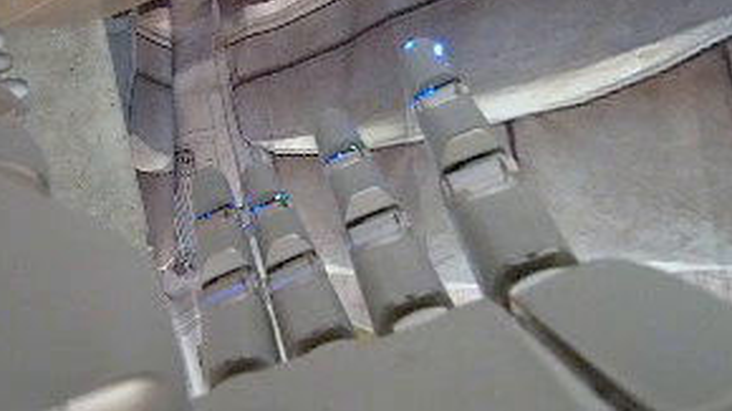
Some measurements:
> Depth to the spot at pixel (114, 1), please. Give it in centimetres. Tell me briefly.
I'd estimate 70.1 cm.
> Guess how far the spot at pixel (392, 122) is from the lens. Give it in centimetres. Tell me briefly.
About 64.6 cm from the camera.
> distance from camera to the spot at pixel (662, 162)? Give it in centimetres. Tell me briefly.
I'd estimate 54.5 cm.
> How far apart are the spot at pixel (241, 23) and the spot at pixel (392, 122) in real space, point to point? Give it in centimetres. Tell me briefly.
Approximately 25.3 cm.
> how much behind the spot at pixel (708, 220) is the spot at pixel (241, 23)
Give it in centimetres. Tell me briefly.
Estimated 19.0 cm.
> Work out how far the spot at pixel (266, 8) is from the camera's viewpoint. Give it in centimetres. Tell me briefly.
I'd estimate 71.7 cm.
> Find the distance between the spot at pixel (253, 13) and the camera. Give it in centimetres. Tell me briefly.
Its depth is about 72.3 cm.
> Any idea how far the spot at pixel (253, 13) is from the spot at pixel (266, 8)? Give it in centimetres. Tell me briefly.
About 1.9 cm apart.
